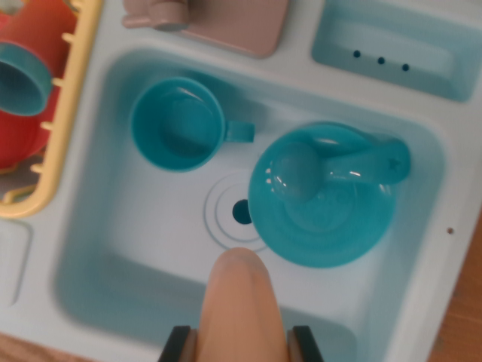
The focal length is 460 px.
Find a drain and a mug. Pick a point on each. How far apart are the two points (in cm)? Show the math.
Drain: at (230, 225), depth: about 33.0 cm
Mug: at (181, 128), depth: about 32.2 cm
Difference in the image plane: about 7.6 cm
Depth difference = 33.0 - 32.2 = 0.8 cm
Total distance = sqrt(difference in the image plane^2 + depth difference^2) = sqrt(7.6^2 + 0.8^2) = 7.6 cm
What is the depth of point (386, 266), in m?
0.306
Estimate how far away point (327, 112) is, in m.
0.299
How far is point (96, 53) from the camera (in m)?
0.259
